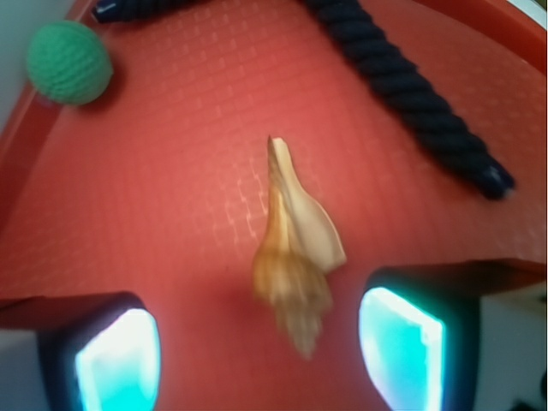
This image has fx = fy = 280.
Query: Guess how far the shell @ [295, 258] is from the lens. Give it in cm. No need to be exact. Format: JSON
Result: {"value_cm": 10}
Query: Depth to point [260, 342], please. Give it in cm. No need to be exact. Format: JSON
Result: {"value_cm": 12}
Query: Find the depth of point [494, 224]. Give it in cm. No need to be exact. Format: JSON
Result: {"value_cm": 11}
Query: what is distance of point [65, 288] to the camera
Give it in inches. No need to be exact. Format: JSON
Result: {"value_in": 6}
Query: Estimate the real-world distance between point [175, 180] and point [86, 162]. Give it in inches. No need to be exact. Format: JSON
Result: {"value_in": 2}
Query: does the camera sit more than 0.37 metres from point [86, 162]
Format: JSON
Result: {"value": false}
